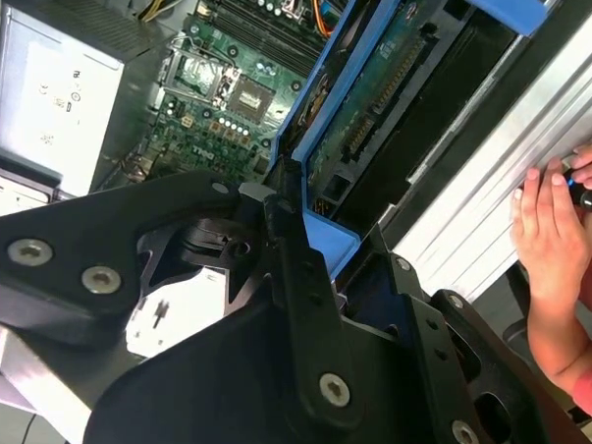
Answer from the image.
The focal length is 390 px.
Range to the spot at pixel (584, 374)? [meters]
That's 0.623 m.
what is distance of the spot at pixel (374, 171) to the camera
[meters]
I'd estimate 0.122 m.
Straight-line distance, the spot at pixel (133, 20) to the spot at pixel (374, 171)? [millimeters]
My estimate is 351 mm.
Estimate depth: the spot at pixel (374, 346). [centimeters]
The spot at pixel (374, 346) sits about 8.9 cm away.
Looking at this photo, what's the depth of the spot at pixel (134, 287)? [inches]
I'd say 2.8 in.
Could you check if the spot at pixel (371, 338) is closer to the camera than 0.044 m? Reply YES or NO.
NO
